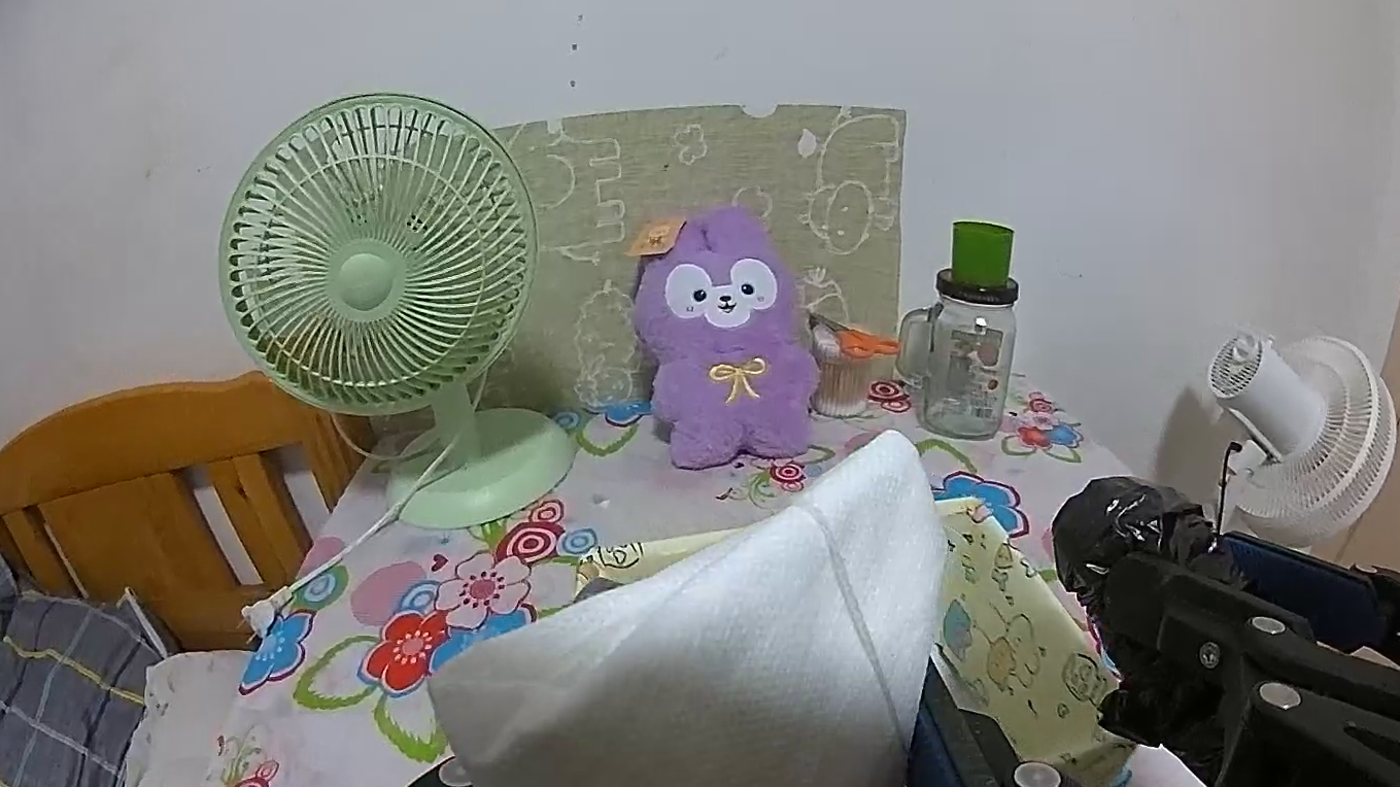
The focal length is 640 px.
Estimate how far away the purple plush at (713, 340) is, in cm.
52.2
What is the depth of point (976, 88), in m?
0.50
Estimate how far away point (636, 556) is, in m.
0.28
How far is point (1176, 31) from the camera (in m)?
0.46
